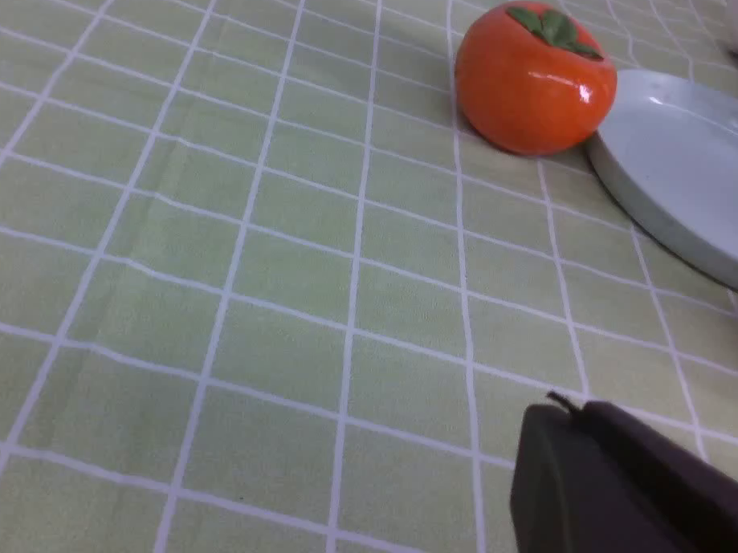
> How wide is the orange persimmon from the gripper's point of view?
79mm
> What depth would a depth sensor at the camera report for the pale blue plate?
413mm
